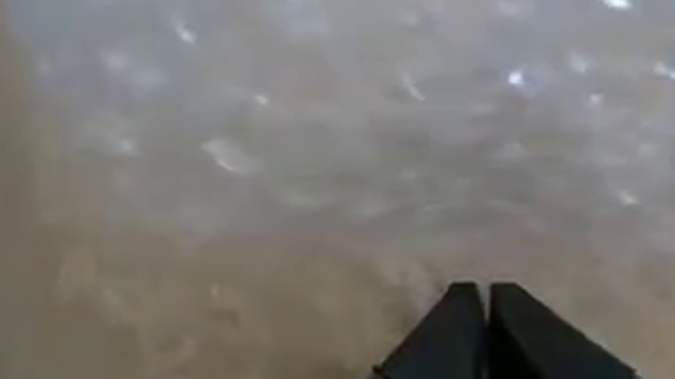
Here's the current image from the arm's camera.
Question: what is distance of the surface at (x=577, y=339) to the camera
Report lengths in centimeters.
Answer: 8.0 centimeters.

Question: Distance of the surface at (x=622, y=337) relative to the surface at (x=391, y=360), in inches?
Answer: 1.6 inches.

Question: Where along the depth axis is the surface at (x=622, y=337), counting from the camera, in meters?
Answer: 0.098 meters.

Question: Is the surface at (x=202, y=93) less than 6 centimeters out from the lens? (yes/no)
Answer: No.

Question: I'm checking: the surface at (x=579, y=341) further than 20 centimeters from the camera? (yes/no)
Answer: No.

